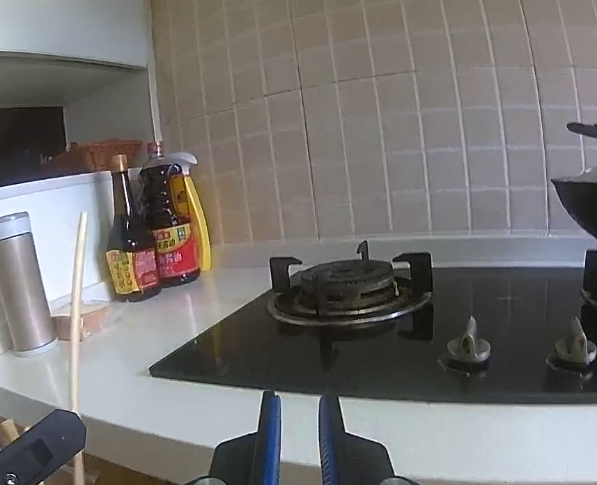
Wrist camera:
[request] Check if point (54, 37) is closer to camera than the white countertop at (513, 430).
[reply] No.
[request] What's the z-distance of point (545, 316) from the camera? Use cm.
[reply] 41.5 cm.
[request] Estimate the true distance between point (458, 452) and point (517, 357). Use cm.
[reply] 14.4 cm.
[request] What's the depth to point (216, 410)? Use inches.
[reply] 12.9 in.
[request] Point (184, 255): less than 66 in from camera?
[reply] Yes.
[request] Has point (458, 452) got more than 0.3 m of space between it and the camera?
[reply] No.
